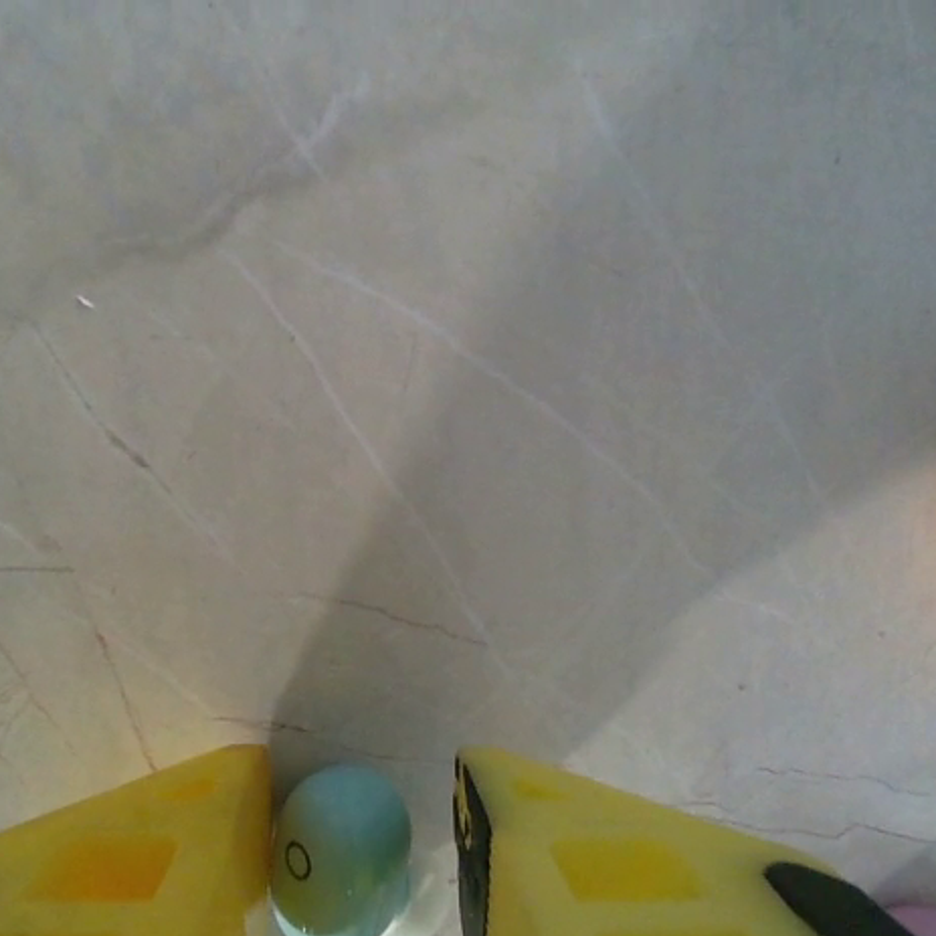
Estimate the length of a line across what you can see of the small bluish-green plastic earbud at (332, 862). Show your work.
Actual span ≈ 1.5 cm
Edges: (271, 862), (409, 862)
Apparent span = 409 − 271 = 138 px
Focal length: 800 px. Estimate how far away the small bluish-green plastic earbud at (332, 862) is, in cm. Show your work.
Depth = focal length × actual span / apparent span = 800 × 1.5 / 138 = 8.7 cm
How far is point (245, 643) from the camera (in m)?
0.09
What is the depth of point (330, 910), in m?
0.08
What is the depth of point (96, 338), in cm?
7.4
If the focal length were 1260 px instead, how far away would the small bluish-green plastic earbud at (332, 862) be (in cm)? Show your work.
Depth = focal length × actual span / apparent span = 1260 × 1.5 / 138 = 13.7 cm
